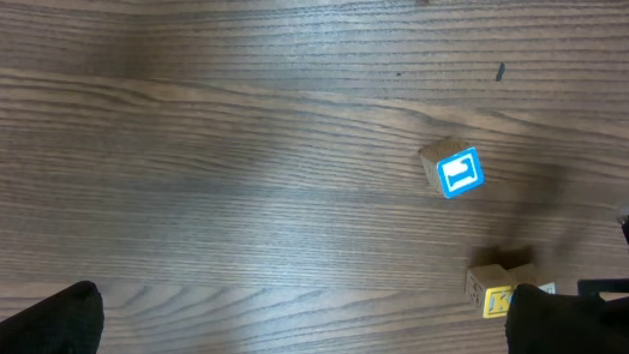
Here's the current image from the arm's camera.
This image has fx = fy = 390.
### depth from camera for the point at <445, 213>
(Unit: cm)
32.6cm

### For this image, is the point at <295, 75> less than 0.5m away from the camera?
Yes

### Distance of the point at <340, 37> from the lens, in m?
0.265m

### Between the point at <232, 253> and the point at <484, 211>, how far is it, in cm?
21.0cm

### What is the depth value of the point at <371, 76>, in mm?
277mm

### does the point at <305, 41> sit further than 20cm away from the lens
Yes

